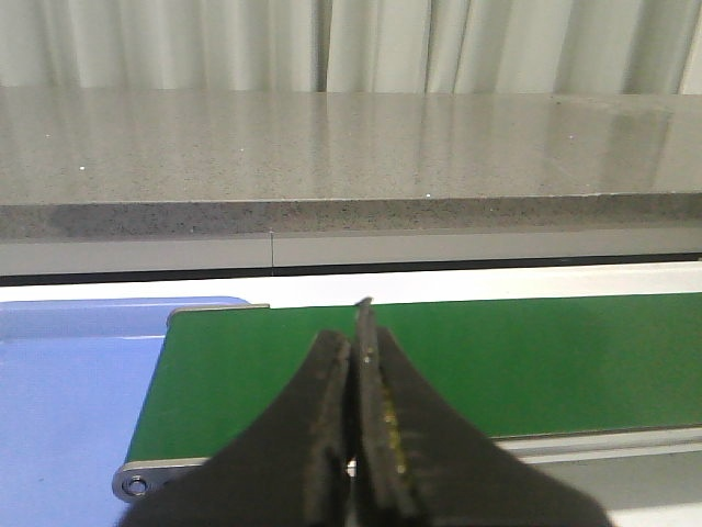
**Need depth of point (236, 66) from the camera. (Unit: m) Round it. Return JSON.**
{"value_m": 1.09}

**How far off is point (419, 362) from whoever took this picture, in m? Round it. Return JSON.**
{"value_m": 0.38}

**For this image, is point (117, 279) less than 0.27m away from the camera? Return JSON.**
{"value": false}

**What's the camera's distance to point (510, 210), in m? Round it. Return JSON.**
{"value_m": 0.61}

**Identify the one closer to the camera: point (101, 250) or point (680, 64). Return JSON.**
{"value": "point (101, 250)"}

